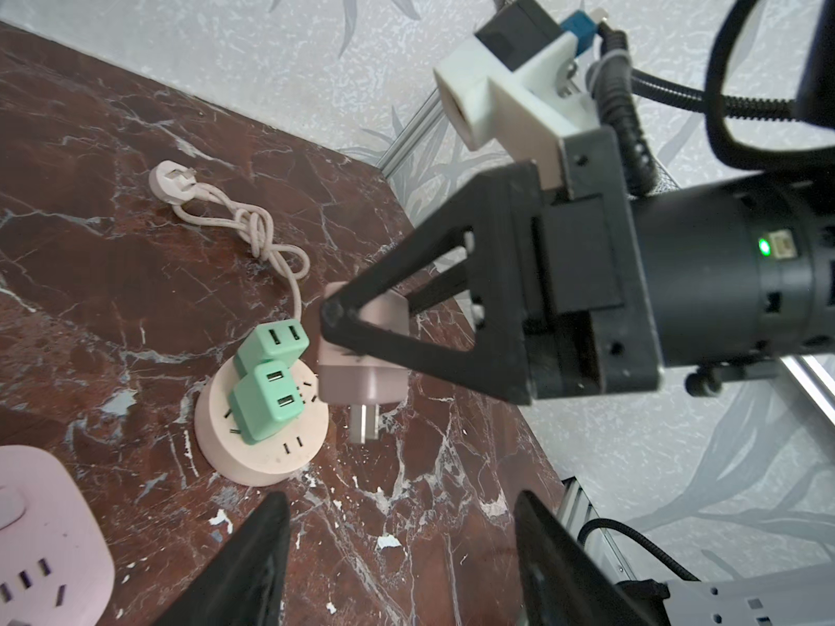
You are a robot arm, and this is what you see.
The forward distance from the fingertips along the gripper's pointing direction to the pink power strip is 35mm.
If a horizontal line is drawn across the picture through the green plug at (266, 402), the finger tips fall below it.
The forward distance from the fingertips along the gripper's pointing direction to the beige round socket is 122mm.
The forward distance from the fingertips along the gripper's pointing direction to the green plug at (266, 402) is 124mm.
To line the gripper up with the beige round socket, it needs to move 101mm left.
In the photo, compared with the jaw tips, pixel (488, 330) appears higher.
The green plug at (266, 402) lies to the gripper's left.
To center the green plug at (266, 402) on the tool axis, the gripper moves 90mm left and 68mm down.
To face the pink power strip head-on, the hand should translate 176mm left and 74mm down.
